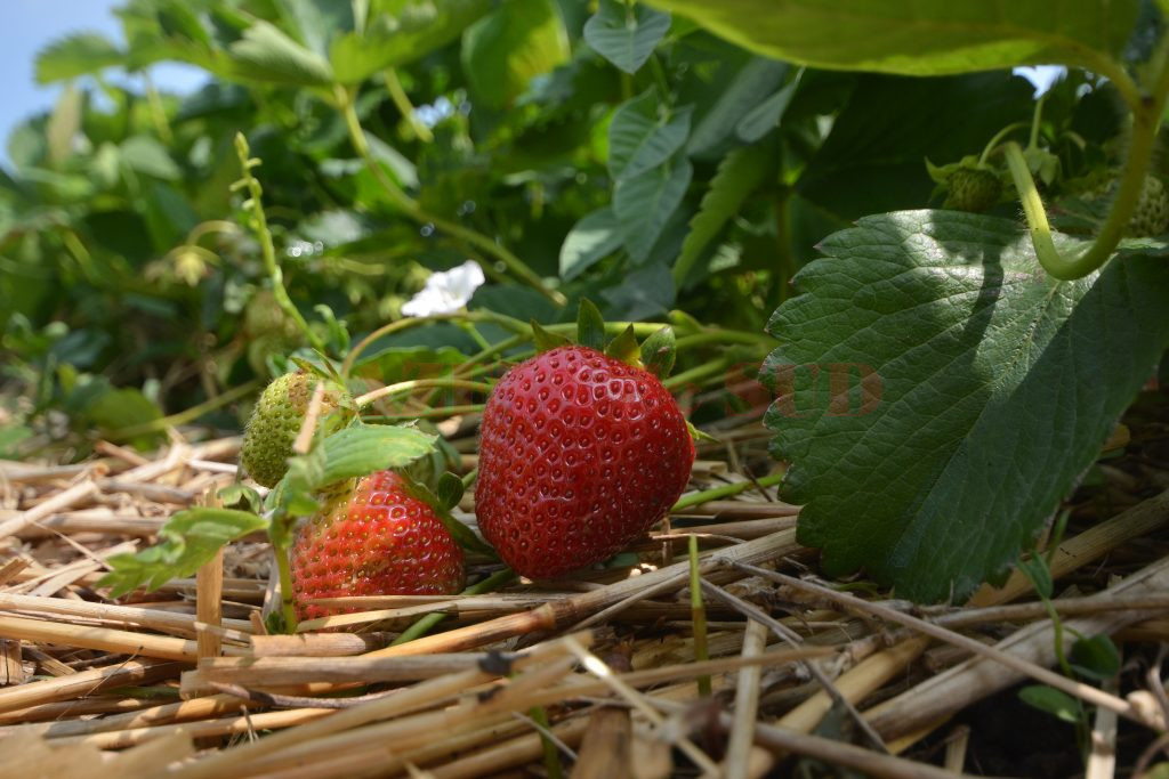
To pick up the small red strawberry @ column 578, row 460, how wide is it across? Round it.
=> about 4 centimetres
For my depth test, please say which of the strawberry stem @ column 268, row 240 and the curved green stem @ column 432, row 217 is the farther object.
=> the curved green stem
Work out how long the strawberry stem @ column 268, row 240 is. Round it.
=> about 5 centimetres
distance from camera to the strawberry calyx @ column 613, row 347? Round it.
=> about 22 centimetres
